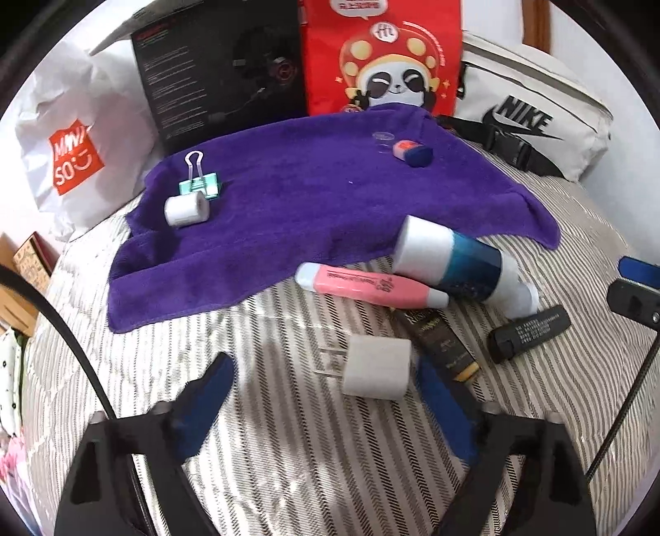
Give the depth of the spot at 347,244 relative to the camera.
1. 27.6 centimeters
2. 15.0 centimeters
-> 2. 15.0 centimeters
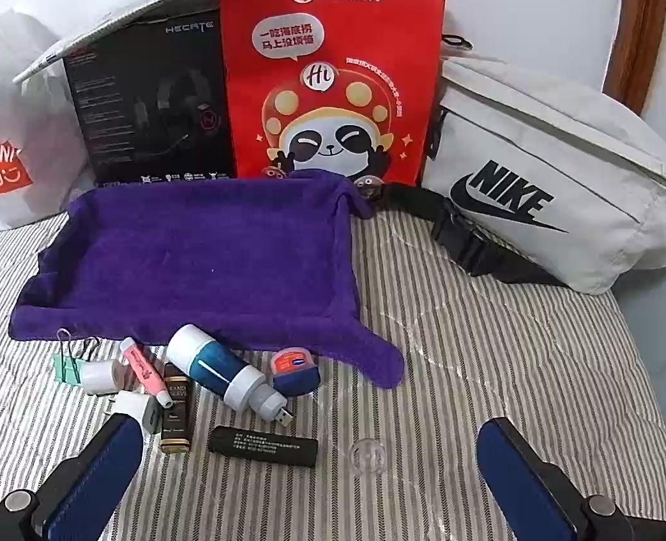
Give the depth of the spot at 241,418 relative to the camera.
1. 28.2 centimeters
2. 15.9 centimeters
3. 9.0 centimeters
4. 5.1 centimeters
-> 1. 28.2 centimeters
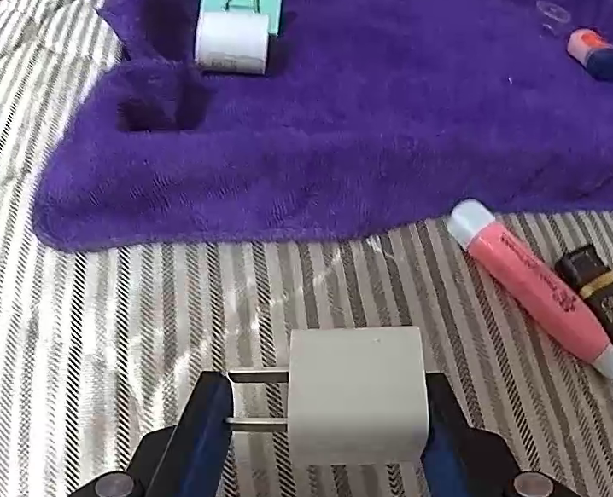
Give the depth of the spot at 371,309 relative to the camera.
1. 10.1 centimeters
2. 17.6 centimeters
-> 2. 17.6 centimeters
